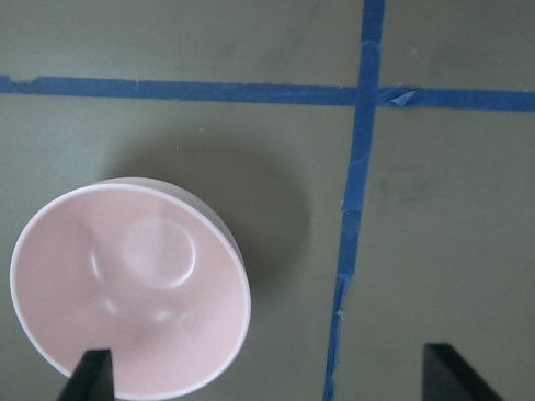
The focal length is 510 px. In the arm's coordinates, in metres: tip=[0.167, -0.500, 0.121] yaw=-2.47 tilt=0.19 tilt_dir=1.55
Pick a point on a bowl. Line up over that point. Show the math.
Bowl: pixel (126, 266)
Where the gripper would land: (277, 222)
Offset right in the image ≈ -0.088 m
Offset up in the image ≈ -0.027 m
Image right, in the arm's axes = (cos(yaw), sin(yaw)) = (cos(-2.47), sin(-2.47)) = (-0.783, -0.622)
Image up, in the arm's axes = (-sin(yaw), cos(yaw)) = (0.622, -0.783)
Move = offset right × image right + offset up × image up = -0.088 × (-0.783, -0.622) + (-0.027) × (0.622, -0.783) = (0.052, 0.076) m
Goal = tip + move = (0.167, -0.500) + (0.052, 0.076) = (0.219, -0.424) m
Distance to move = √(0.052² + 0.076²) = 0.092 m
Lined up to begin with (within 0.02 m)? 0.092 ≥ 0.02, so no
